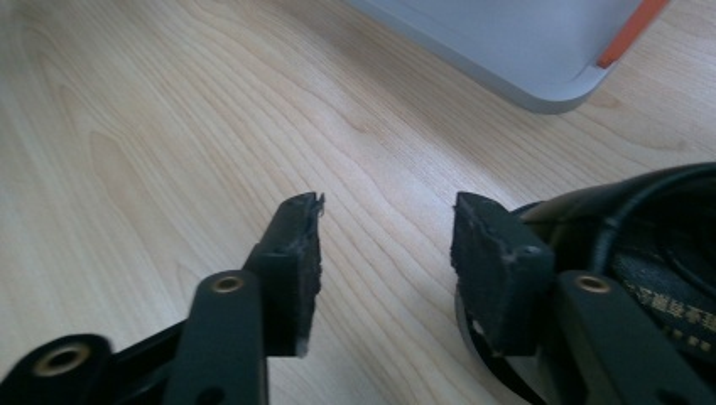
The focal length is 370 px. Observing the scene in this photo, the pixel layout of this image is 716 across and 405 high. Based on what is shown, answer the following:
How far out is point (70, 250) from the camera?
22.8 cm

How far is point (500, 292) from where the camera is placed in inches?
2.92

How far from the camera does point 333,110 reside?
8.46 inches

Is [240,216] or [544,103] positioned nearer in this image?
[544,103]

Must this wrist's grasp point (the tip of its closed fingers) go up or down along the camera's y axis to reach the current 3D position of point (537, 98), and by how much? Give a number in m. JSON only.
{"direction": "up", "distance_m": 0.057}

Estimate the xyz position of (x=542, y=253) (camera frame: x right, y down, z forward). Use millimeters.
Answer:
(36, 10, 70)

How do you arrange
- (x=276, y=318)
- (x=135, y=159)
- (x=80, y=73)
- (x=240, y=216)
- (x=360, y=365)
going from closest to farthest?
(x=276, y=318) → (x=360, y=365) → (x=240, y=216) → (x=135, y=159) → (x=80, y=73)

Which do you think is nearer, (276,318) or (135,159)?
(276,318)

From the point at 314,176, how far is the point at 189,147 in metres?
0.09

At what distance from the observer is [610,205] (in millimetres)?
86

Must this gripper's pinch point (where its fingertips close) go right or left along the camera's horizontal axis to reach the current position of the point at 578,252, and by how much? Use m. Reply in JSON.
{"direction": "right", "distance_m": 0.040}

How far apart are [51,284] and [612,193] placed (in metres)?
0.29

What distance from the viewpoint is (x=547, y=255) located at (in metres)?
0.07

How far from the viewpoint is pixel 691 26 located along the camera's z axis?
182 millimetres

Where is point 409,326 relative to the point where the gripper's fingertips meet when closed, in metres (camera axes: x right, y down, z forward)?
(0.015, 0.051, 0.058)

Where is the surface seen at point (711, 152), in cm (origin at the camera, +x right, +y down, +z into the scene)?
(15.8, -2.2, 16.3)

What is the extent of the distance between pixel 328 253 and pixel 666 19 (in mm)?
210

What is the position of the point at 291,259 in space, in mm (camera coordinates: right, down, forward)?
(-13, 11, 72)

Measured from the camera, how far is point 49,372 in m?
0.05

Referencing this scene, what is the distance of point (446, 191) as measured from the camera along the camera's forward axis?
0.19 metres

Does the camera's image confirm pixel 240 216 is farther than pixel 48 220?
No

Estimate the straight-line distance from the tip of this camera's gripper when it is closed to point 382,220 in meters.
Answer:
0.08

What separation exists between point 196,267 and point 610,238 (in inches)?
7.63

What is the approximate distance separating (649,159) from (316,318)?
0.569 ft

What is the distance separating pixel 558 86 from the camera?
0.583 ft

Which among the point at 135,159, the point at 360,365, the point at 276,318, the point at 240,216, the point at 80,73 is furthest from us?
the point at 80,73

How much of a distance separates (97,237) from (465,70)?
241mm
